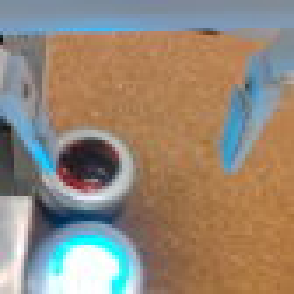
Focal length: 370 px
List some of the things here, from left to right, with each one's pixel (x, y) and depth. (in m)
silver jar: [92, 257]; 0.211 m
silver jar: [106, 201]; 0.242 m

